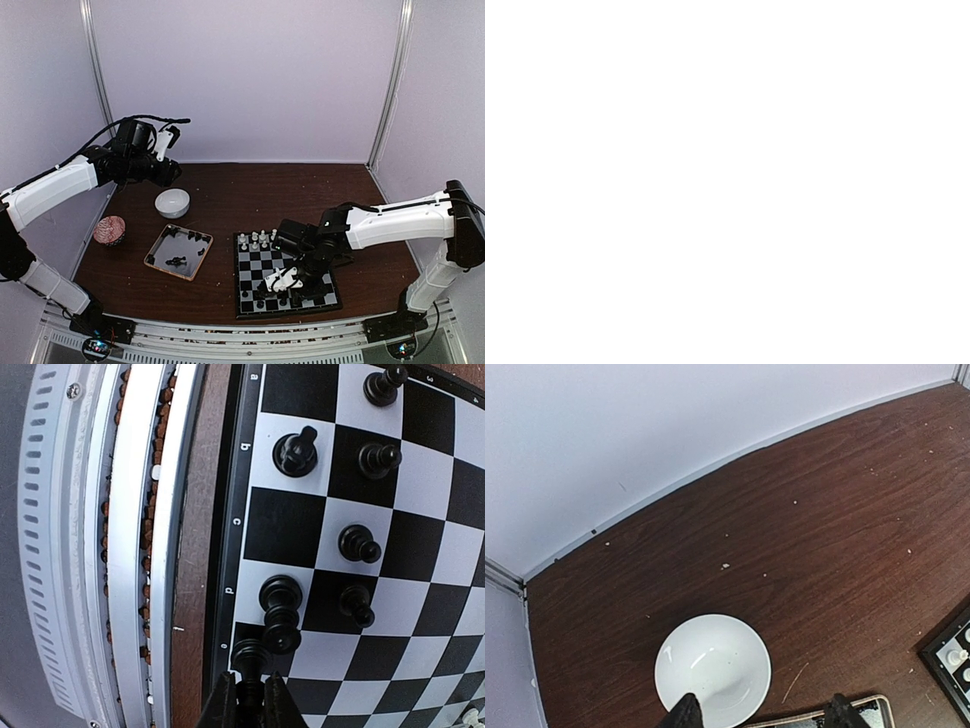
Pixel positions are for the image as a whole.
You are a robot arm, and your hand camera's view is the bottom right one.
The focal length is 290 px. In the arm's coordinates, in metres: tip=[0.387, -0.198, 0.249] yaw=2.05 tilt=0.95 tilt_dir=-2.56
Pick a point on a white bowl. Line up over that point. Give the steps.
White bowl: pixel (713, 670)
Where the gripper would land: (792, 708)
Gap right in the picture ≈ -0.089 m
Gap up in the picture ≈ 0.044 m
Picture right, in the arm's axes = (cos(yaw), sin(yaw)) = (cos(2.05), sin(2.05)) = (-0.461, 0.887)
Picture up, in the arm's axes = (-sin(yaw), cos(yaw)) = (-0.887, -0.461)
Move = gap right × picture right + gap up × picture up = -0.089 × (-0.461, 0.887) + 0.044 × (-0.887, -0.461) = (0.002, -0.099) m
New position = tip + move = (0.387, -0.198) + (0.002, -0.099) = (0.389, -0.297) m
Length of the move = √(0.002² + (-0.099)²) = 0.099 m
Lined up already (within 0.02 m)? 0.099 ≥ 0.02, so no
